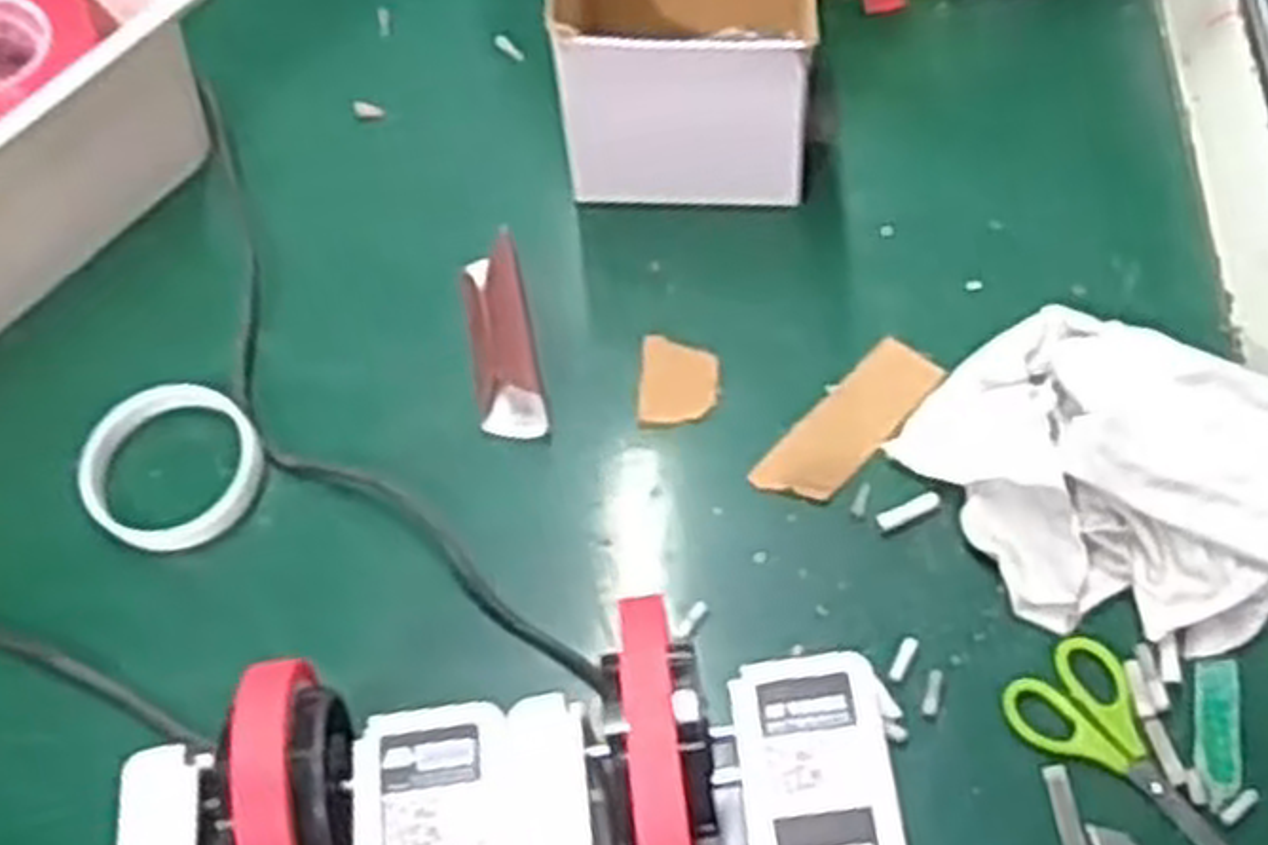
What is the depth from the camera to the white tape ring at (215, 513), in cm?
71.4
